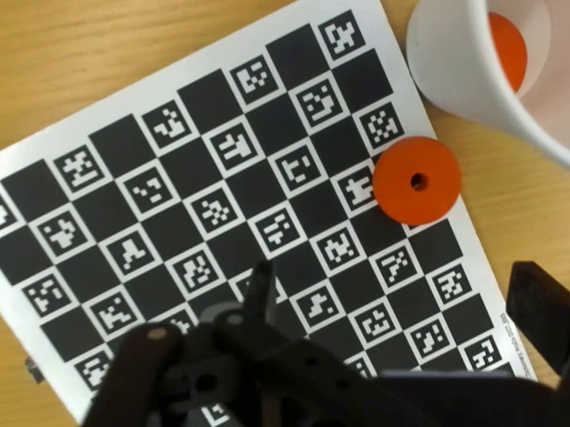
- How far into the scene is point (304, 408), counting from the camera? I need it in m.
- About 0.083 m
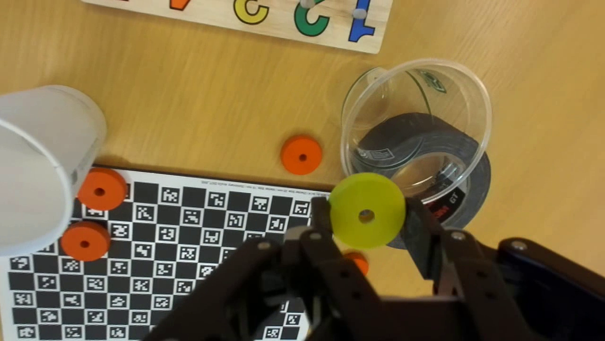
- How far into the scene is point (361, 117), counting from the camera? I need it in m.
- About 0.312 m
